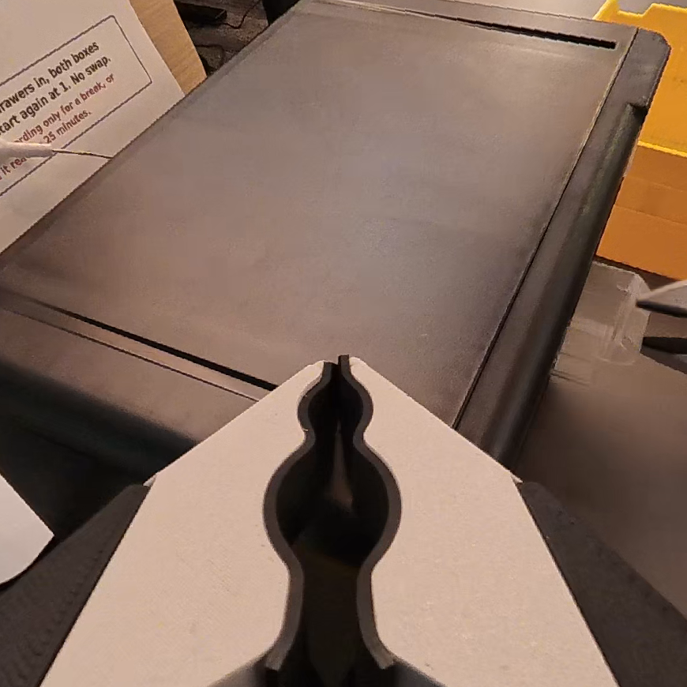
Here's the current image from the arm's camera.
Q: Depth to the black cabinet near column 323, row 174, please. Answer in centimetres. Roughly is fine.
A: 22 centimetres
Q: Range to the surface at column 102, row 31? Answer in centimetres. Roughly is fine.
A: 34 centimetres
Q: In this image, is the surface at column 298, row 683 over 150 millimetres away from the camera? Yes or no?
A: yes
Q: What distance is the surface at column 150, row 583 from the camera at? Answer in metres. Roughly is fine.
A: 0.08 metres
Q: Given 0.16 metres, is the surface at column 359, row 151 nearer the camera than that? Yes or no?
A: no
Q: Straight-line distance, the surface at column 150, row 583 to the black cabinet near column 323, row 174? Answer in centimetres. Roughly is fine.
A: 16 centimetres
